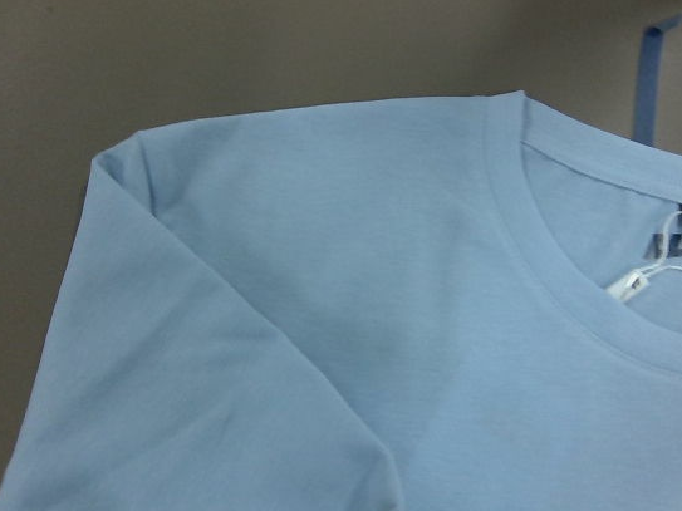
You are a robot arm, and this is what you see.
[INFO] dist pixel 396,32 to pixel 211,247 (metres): 0.134
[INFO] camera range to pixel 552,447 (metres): 0.215
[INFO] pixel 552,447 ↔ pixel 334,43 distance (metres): 0.195
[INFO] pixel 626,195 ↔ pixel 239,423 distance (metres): 0.185
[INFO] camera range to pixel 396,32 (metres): 0.272
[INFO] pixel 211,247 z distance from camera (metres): 0.234
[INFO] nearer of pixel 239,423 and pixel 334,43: pixel 239,423
